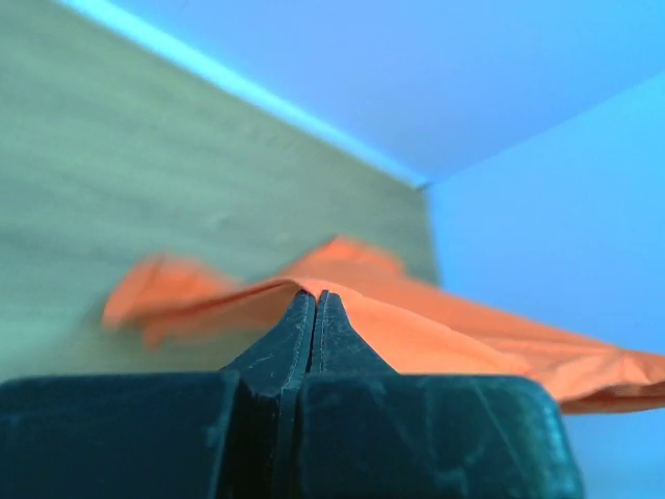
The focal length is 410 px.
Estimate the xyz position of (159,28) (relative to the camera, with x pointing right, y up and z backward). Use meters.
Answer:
(-0.238, 0.307, -0.544)

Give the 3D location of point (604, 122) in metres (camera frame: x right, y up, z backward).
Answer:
(0.517, 0.256, -0.773)

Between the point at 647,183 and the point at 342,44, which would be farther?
the point at 647,183

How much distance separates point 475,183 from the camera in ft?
3.08

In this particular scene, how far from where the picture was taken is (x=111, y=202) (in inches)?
18.28

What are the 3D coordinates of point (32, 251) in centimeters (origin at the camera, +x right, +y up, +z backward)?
(-29.5, 0.4, -39.3)

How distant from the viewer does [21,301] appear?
37.3 cm

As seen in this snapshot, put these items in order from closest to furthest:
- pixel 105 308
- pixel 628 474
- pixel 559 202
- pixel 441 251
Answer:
pixel 105 308 < pixel 628 474 < pixel 559 202 < pixel 441 251

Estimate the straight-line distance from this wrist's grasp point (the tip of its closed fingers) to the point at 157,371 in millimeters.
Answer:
362

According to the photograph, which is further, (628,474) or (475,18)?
(628,474)

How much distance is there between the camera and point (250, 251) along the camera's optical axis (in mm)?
587

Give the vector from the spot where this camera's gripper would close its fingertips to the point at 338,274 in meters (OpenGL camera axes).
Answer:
(0.010, -0.015, -0.498)

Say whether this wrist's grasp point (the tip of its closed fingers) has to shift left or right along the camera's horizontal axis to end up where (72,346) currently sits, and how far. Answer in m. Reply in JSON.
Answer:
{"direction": "left", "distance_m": 0.250}

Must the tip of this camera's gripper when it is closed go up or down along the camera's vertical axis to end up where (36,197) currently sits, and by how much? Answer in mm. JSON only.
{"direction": "up", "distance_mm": 76}

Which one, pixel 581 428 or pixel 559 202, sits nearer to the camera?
pixel 581 428

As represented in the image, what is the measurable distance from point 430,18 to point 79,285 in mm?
562

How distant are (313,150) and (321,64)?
17.5 cm

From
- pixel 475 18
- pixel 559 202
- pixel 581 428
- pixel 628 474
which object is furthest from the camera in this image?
pixel 559 202

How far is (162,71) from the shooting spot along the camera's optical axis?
0.58 metres

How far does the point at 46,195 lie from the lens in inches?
16.44

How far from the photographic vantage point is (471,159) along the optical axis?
0.92 meters

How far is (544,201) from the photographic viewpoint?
2.704 feet

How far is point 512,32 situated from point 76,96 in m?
0.61

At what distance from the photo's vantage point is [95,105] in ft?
1.60

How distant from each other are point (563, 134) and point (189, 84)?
2.352 feet

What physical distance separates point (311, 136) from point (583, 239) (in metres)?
0.55

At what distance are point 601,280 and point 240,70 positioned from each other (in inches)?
28.30
